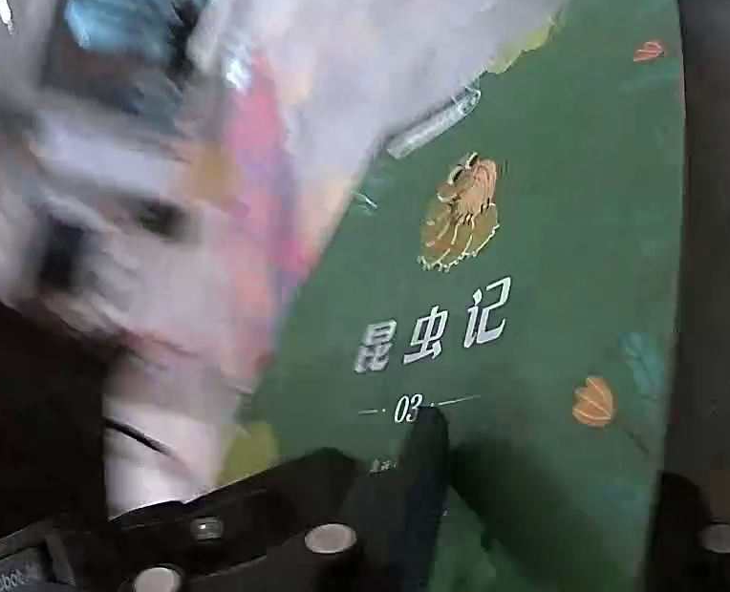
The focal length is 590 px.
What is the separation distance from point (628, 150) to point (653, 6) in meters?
0.044

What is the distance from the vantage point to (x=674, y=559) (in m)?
0.070

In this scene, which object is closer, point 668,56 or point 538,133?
point 668,56

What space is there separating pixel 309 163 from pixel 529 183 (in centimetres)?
25.2

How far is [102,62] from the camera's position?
14.095ft

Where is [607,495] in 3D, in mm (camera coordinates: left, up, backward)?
(-39, -34, -89)

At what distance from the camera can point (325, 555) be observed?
7.9 cm

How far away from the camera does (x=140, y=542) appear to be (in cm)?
9.7

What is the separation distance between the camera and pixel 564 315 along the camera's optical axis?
11.9cm

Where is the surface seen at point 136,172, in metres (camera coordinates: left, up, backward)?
(1.995, 0.996, -4.661)

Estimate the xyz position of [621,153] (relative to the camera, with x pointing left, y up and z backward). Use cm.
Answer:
(-5.7, 3.2, -12.0)

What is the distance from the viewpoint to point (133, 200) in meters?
4.559

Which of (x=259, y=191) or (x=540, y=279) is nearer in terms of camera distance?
(x=540, y=279)

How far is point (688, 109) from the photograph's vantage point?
4.85 inches

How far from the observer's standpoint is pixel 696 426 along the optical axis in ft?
0.362

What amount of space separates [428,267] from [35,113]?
5346 millimetres

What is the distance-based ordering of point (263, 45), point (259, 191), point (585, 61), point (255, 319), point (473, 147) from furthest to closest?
point (263, 45)
point (259, 191)
point (255, 319)
point (473, 147)
point (585, 61)

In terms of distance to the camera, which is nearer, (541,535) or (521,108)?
(541,535)

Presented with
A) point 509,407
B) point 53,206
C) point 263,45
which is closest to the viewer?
point 509,407

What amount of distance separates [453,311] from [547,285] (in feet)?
0.101

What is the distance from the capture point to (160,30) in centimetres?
424.1

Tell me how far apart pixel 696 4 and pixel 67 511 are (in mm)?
214

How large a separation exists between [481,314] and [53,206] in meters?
4.750
